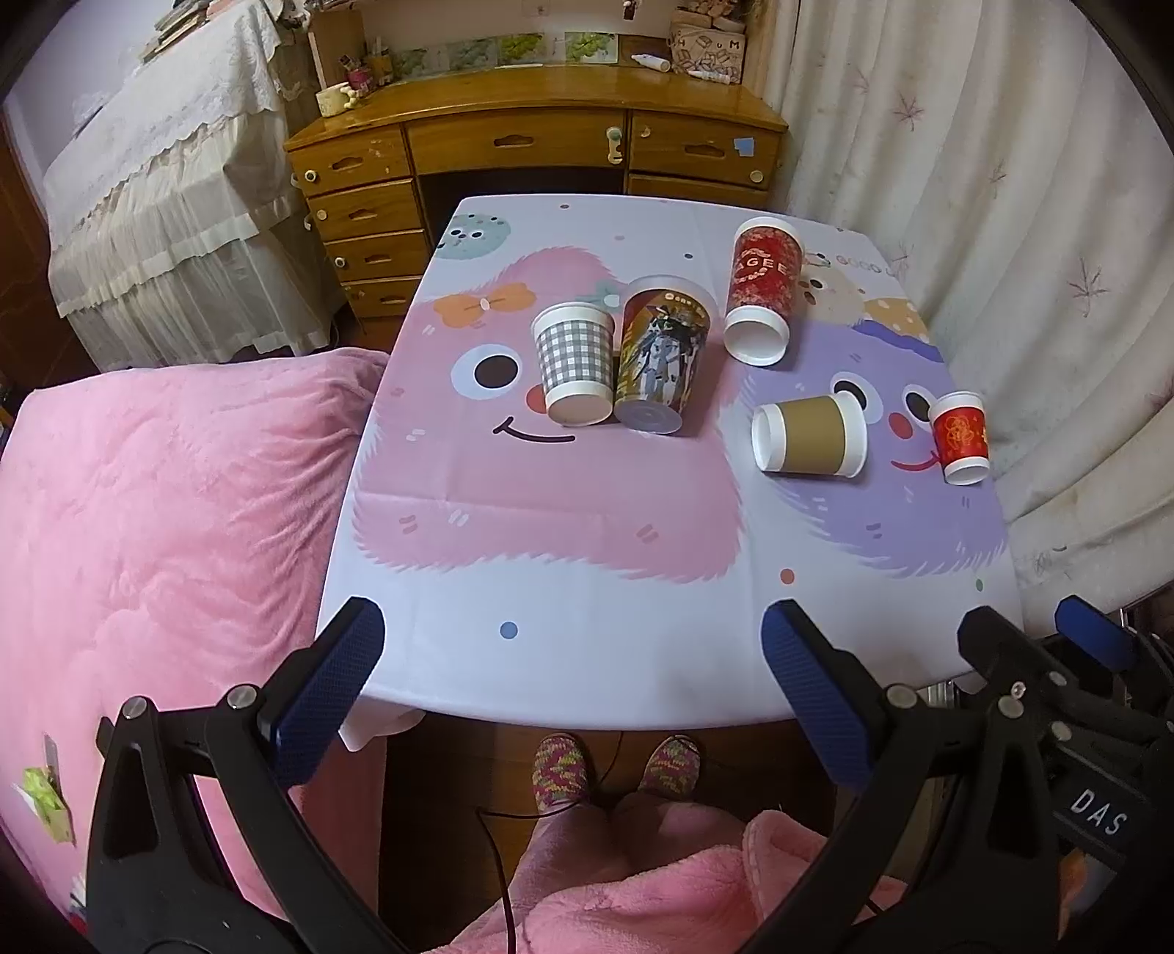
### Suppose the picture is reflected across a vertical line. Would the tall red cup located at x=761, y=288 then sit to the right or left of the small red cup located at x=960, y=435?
right

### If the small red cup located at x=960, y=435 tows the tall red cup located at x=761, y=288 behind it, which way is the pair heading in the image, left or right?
right

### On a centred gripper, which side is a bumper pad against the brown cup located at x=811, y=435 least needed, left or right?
left

